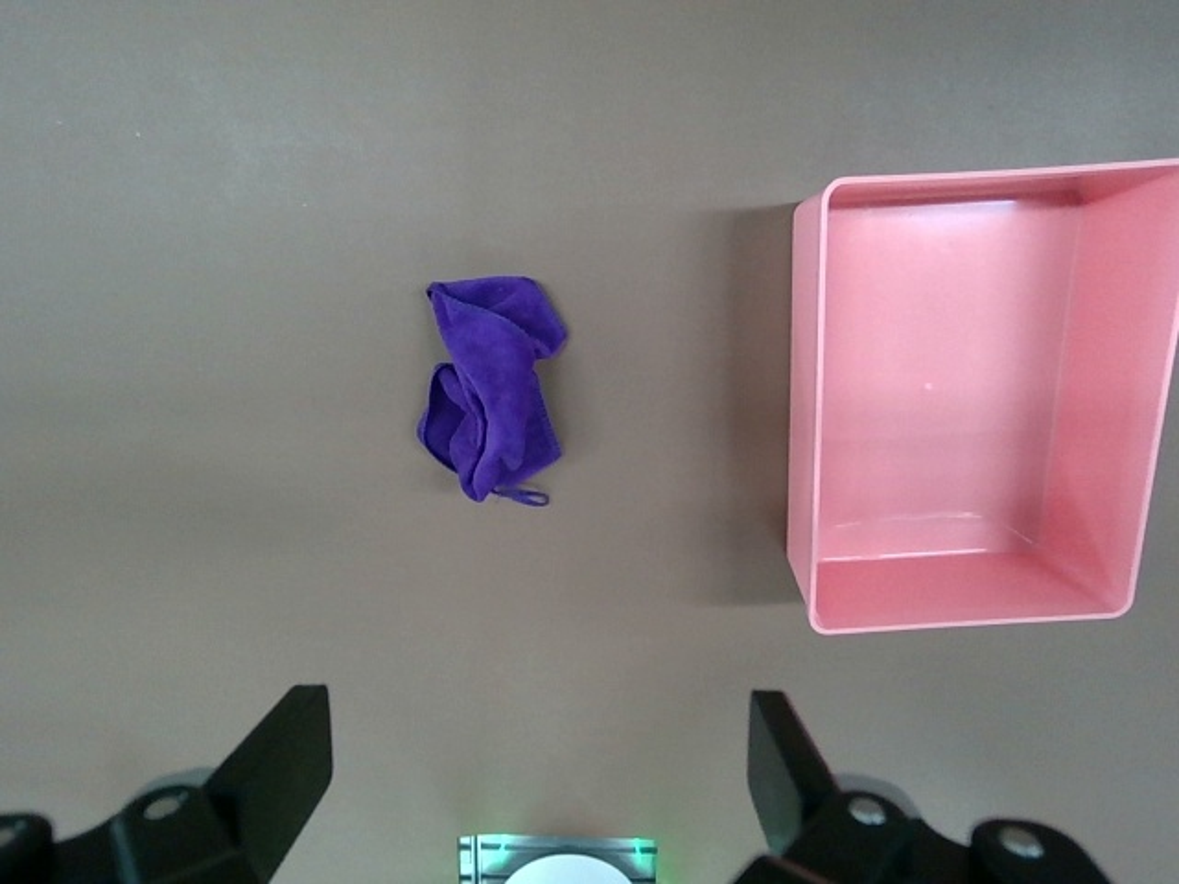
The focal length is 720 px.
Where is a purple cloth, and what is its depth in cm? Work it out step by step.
Location: (485, 424)
Edges: (485, 499), (499, 276)
Span in pixels = sqrt((499 - 485)**2 + (499 - 276)**2) = 223 px
True span ~ 17.0 cm
Depth = focal length * true span / span in pixels = 720 * 17.0 / 223 = 54.9 cm
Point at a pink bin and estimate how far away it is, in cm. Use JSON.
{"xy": [984, 332], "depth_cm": 56.7}
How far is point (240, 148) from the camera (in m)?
0.526
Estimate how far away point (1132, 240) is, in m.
0.500
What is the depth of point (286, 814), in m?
0.128
